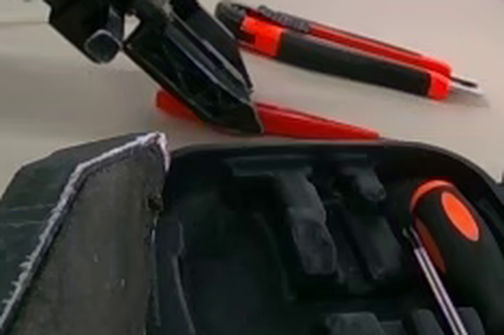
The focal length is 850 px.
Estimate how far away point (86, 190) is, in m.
0.077
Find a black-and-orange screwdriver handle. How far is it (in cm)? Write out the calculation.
Location: (462, 248)
Endpoints: (446, 283), (501, 249)
Apparent size = √((501 - 446)² + (283 - 249)²) = 65 px
Actual size ≈ 2.4 cm
Depth = focal length · actual size / apparent size = 850 · 2.4 / 65 = 31.4 cm
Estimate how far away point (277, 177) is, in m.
0.323
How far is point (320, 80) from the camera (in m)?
0.455
